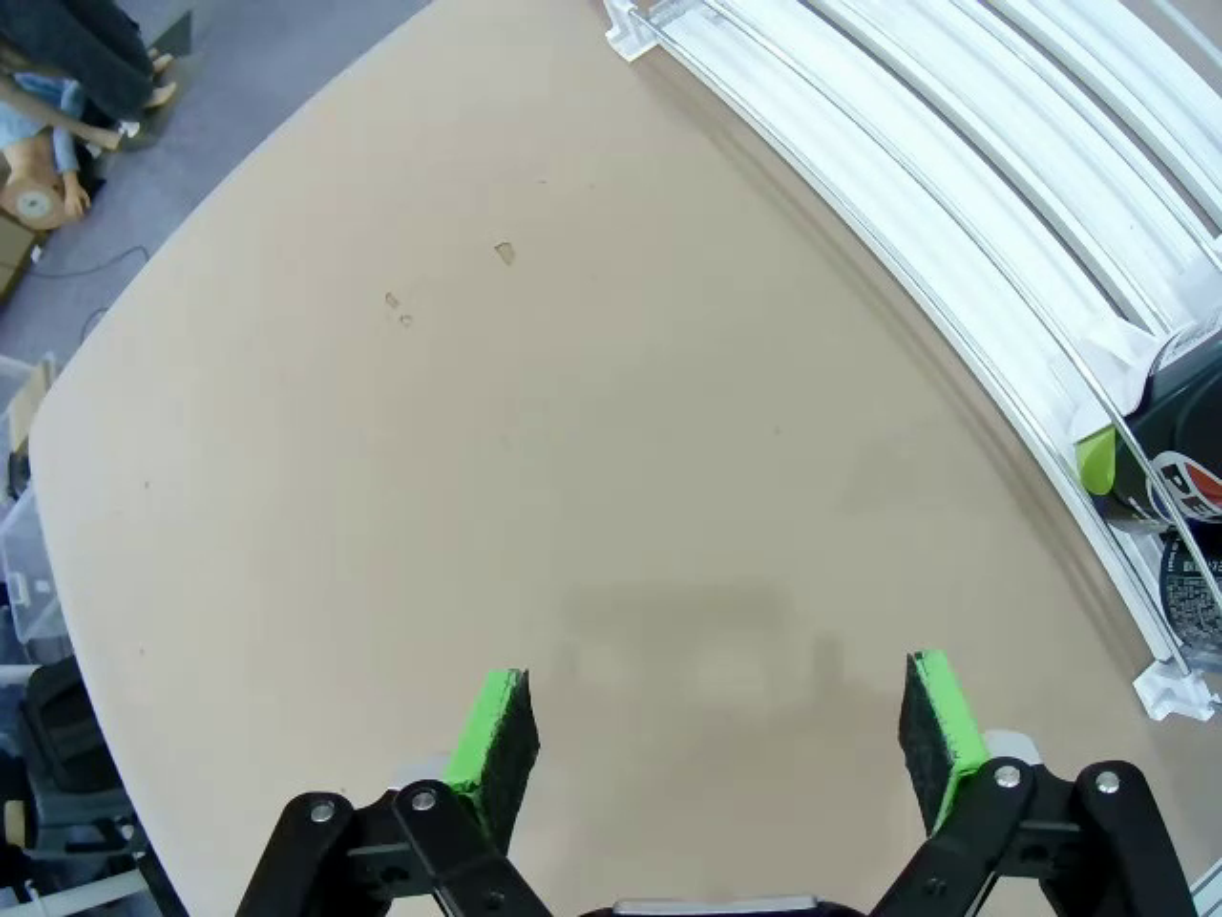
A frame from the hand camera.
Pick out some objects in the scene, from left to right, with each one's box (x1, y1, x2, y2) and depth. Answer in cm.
- clear plastic bin: [0, 487, 67, 644]; 147.1 cm
- clear plastic bin: [0, 355, 55, 520]; 149.9 cm
- black chair: [17, 657, 147, 860]; 106.8 cm
- white metal rack: [605, 0, 1222, 720]; 22.8 cm
- black bottle: [1077, 315, 1222, 531]; 13.1 cm

